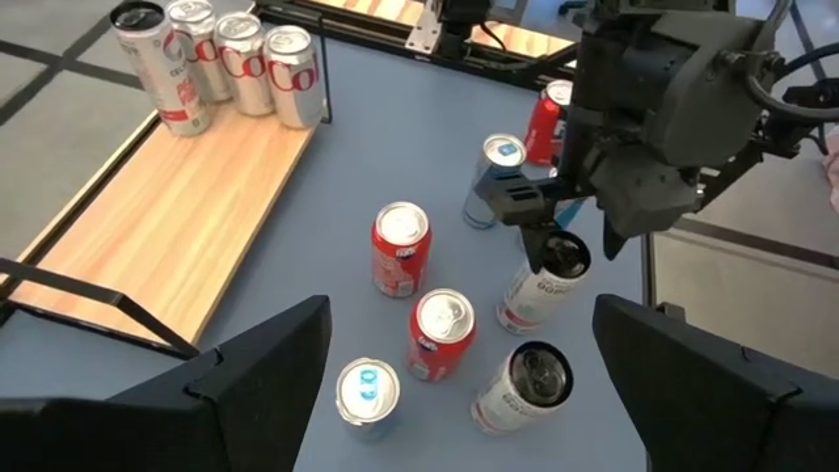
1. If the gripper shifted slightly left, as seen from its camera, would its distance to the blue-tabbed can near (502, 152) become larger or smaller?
Larger
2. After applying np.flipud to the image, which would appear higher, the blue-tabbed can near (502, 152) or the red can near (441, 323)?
The red can
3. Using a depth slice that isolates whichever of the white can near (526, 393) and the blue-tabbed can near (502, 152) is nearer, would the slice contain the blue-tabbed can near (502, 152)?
No
